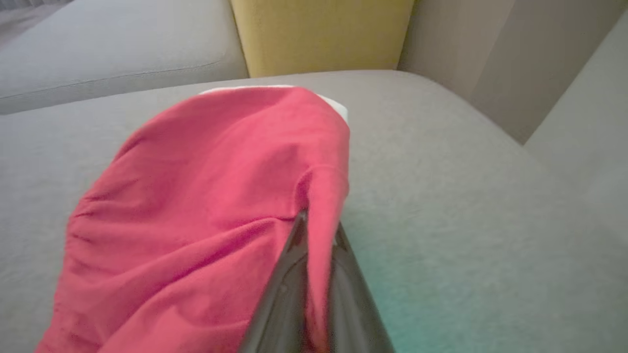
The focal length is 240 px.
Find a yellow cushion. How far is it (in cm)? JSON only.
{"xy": [319, 35], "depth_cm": 40.7}
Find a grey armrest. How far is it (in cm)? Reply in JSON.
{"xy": [579, 127], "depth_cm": 44.2}
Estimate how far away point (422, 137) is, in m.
0.253
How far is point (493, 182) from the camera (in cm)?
21.6
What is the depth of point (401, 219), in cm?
18.2
